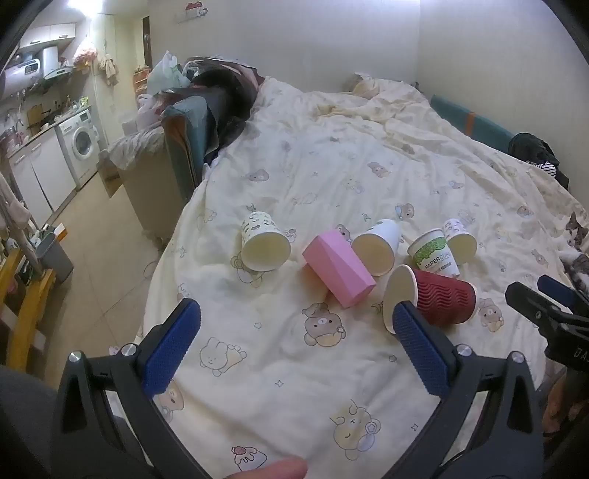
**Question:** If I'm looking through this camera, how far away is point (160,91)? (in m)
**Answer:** Approx. 0.610 metres.

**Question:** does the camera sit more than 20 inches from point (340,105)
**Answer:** Yes.

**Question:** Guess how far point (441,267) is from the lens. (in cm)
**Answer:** Approx. 28.7 centimetres.

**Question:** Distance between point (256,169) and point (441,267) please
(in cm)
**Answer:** Approx. 41.2 centimetres.

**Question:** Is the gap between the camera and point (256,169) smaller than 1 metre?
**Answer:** Yes.

